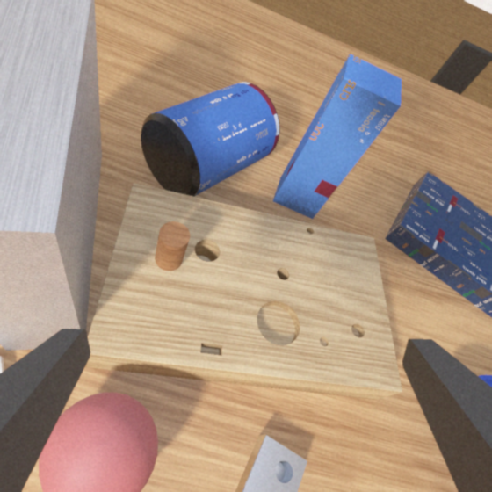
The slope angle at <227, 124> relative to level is 25°.
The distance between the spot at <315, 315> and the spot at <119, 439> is 152 mm.
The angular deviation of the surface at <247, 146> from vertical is 27°.
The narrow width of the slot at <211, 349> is 7 mm.
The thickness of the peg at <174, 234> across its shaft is 19 mm.
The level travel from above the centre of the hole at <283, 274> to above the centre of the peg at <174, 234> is 87 mm.
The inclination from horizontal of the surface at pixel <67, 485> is 38°.
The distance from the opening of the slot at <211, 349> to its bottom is 9 mm.
